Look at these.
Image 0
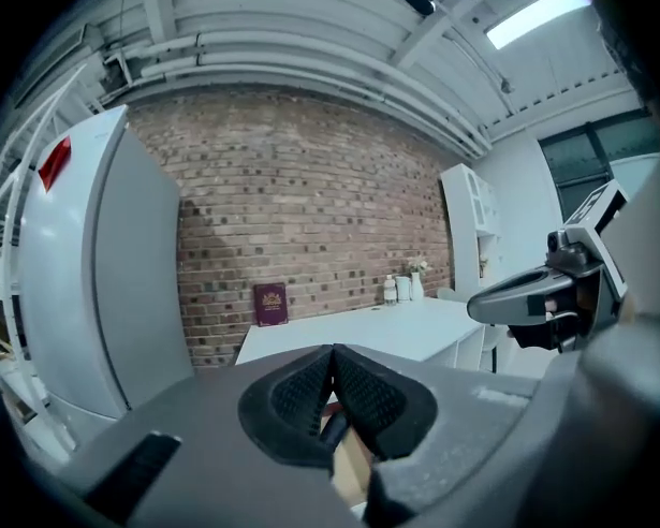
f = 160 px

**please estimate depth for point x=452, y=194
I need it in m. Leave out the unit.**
1.296

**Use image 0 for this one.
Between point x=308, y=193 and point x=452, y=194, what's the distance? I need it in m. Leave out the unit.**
1.401

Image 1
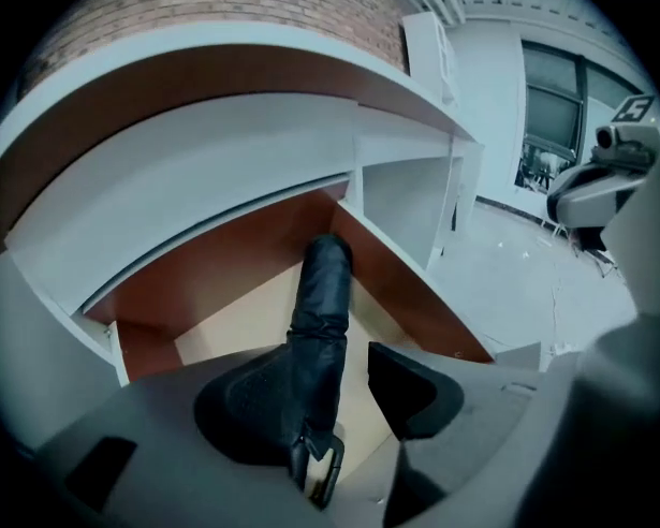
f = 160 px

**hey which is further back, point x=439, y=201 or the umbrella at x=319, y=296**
point x=439, y=201

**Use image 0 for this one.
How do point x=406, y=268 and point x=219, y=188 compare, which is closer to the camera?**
point x=219, y=188

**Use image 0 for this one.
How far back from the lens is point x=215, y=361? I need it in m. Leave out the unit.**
0.725

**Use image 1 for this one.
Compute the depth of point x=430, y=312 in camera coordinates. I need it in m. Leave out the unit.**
0.165

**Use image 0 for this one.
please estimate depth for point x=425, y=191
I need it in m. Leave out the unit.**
1.341

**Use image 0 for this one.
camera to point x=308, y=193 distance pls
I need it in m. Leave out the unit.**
0.950

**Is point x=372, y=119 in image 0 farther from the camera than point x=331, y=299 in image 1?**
Yes

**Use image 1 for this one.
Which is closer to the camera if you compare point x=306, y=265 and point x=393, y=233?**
point x=306, y=265

